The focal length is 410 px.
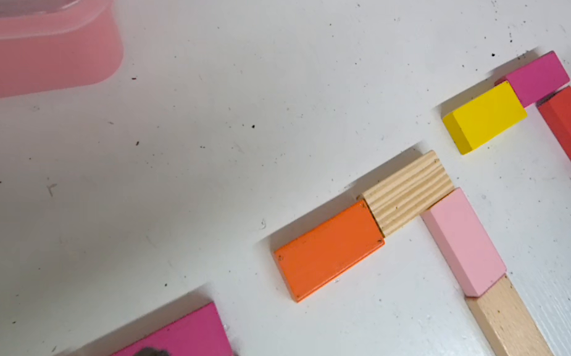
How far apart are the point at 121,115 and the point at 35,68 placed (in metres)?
0.045

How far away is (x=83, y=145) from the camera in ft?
0.821

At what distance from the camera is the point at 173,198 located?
0.250 m

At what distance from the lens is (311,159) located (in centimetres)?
26.4

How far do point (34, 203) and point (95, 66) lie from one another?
2.81 inches

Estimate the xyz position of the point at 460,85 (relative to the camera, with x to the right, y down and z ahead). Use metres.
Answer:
(0.135, -0.066, 0.292)

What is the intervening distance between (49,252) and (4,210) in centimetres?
2.9

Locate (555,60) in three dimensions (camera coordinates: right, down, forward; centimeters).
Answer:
(22.0, -9.0, 29.3)

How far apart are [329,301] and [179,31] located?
18.0cm

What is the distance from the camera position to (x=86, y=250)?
0.787 feet

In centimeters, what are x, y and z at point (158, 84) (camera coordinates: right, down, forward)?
(-7.1, -5.3, 26.2)

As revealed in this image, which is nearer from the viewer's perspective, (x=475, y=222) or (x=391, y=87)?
(x=475, y=222)

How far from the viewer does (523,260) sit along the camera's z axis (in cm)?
26.8

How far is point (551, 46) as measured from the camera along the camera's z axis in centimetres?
31.4

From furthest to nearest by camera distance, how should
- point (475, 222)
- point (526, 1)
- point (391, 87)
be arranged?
point (526, 1)
point (391, 87)
point (475, 222)

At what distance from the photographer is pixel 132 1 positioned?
0.271 metres

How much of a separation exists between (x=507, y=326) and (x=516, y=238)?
0.197 ft

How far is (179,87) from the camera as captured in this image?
26.3 cm

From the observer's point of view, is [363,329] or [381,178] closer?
[363,329]

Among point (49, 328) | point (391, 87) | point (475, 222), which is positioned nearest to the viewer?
point (49, 328)

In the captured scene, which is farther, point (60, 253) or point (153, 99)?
point (153, 99)

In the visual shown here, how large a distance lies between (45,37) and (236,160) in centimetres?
10.6

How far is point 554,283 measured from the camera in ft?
0.878
